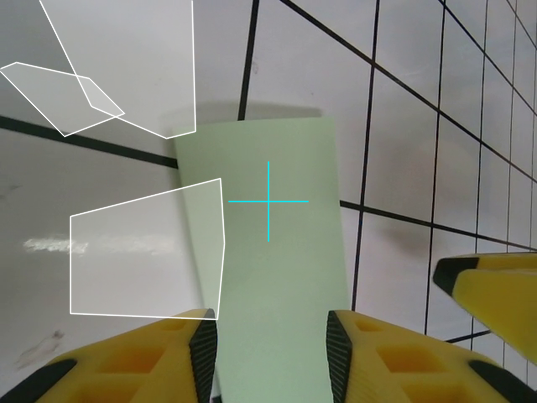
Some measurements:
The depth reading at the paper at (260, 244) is 16.3 centimeters.
